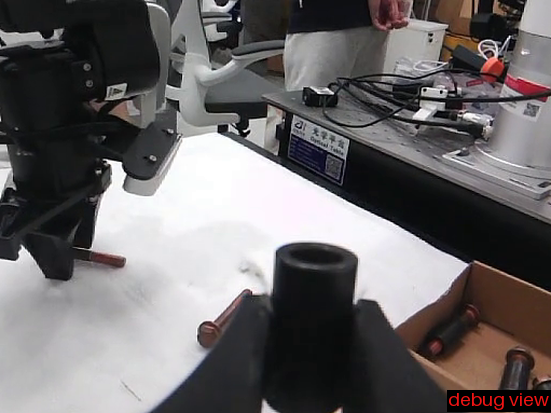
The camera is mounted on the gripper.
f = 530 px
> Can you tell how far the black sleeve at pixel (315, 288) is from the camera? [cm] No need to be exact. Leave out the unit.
11
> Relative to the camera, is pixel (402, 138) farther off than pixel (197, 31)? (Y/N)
N
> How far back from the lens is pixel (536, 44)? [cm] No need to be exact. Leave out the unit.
55
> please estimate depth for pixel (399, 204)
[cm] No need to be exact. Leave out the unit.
65
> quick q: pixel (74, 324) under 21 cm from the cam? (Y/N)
N
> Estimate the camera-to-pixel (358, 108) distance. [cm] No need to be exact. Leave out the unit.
79
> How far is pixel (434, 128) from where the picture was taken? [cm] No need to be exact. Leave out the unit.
73
